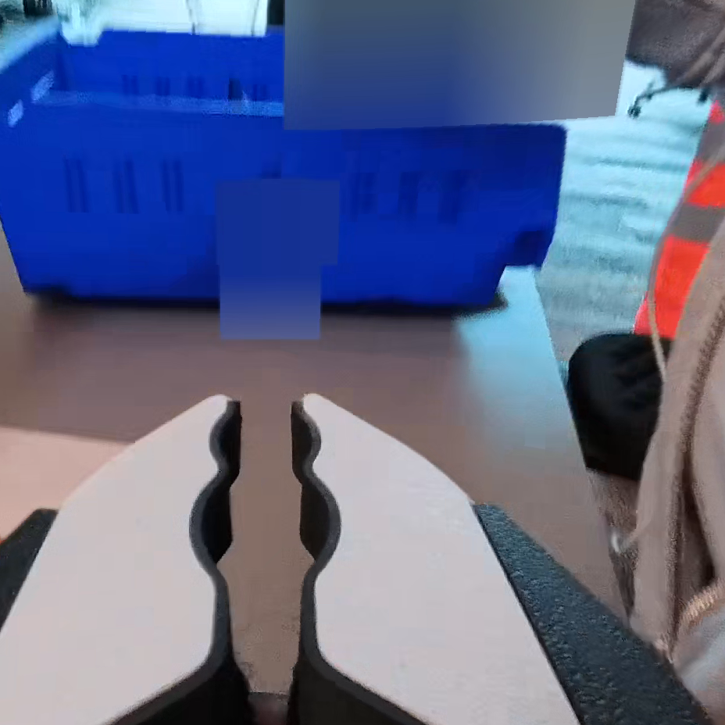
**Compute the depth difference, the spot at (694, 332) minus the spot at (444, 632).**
About 17.4 cm

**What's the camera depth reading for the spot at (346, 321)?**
About 37.7 cm

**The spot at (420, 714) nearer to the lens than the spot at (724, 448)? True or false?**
True

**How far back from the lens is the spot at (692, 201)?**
About 128.4 cm

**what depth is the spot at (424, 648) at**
About 7.1 cm

